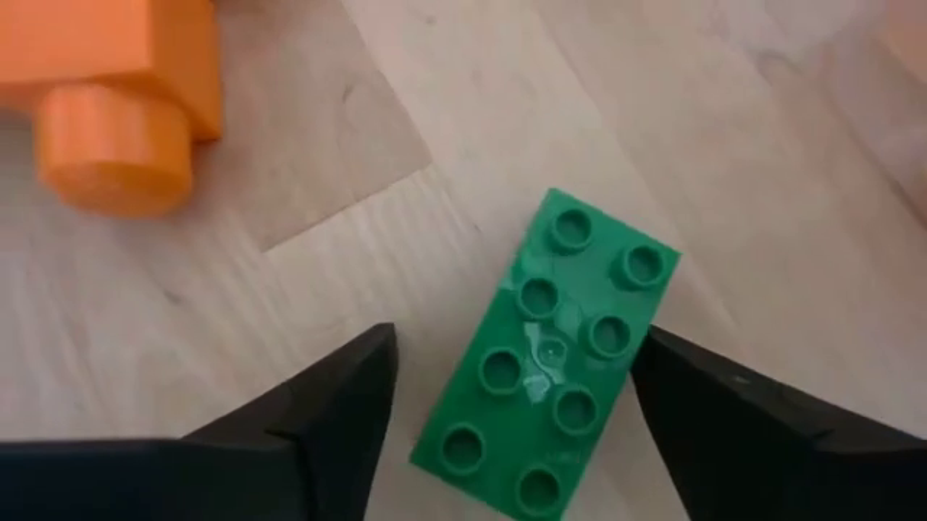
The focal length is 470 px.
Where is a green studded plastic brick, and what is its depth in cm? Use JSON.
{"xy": [519, 414], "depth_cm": 8.6}
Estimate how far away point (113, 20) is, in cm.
8.8
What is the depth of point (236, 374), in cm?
10.8
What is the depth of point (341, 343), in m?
0.111
